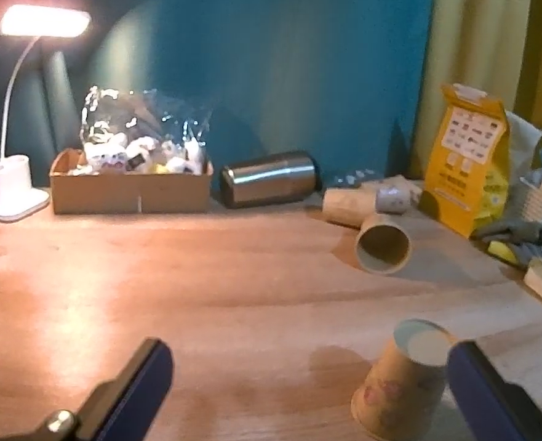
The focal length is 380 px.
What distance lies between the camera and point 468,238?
0.611m

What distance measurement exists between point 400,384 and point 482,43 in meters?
0.728

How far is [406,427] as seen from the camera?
0.239m

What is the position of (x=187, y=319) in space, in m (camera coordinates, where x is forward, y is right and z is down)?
(0.362, -0.084, 0.097)

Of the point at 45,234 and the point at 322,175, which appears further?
the point at 322,175

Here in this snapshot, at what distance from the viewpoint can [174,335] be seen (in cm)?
33.7

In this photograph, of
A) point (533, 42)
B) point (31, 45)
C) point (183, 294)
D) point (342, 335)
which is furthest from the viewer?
point (533, 42)

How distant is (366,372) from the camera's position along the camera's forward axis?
318 mm

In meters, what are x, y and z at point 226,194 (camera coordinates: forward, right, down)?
(0.620, -0.073, -0.042)

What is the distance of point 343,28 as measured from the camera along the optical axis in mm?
620

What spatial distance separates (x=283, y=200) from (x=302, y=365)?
0.374 meters

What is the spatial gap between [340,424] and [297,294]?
181mm

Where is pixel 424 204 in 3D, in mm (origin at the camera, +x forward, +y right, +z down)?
(722, 310, -36)

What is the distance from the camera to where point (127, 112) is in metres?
0.561

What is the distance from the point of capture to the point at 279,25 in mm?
598

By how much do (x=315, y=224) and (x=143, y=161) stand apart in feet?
0.950

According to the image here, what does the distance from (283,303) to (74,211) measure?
36.1 cm

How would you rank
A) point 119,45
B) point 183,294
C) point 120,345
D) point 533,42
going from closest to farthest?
1. point 120,345
2. point 183,294
3. point 119,45
4. point 533,42

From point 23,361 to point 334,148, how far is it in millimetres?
638

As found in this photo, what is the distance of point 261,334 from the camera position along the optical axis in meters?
0.354

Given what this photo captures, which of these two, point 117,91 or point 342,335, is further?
point 117,91

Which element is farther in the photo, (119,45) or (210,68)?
(210,68)

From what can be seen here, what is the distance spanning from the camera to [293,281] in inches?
17.65
